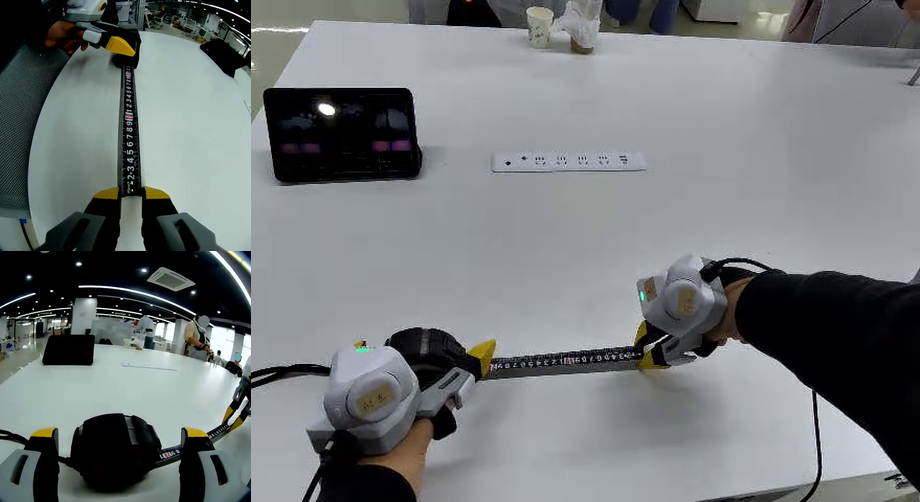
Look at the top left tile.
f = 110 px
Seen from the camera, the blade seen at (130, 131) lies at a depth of 5.3 inches.
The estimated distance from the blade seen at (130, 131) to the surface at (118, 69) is 6.3 inches.
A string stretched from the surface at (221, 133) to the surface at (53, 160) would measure 11.7 inches.
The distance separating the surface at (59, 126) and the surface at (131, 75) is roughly 6.2 inches.
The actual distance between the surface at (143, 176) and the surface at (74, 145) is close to 4.2 inches.
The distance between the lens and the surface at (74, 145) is 5.8 inches.
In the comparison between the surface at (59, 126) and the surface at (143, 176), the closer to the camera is the surface at (143, 176).
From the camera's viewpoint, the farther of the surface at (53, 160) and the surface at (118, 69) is the surface at (118, 69).
